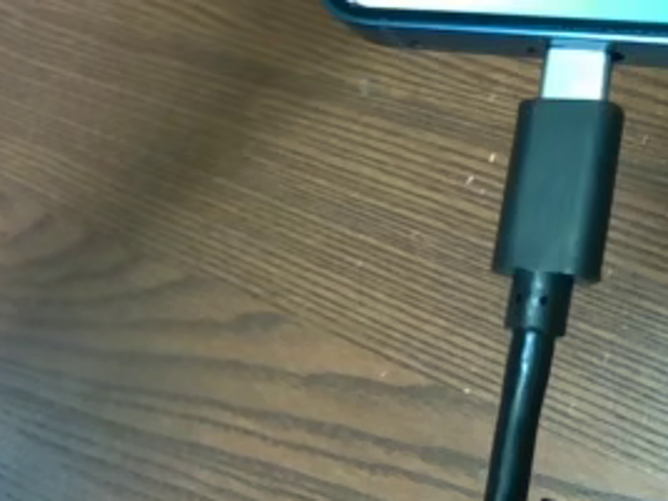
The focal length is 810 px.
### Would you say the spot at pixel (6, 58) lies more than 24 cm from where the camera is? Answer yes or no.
Yes.

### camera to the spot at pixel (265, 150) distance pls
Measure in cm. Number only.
33.9

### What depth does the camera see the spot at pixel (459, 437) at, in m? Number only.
0.262

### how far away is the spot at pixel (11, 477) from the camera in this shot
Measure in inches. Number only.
14.8

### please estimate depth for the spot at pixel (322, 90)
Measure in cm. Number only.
33.0

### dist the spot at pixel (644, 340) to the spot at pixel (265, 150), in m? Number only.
0.172

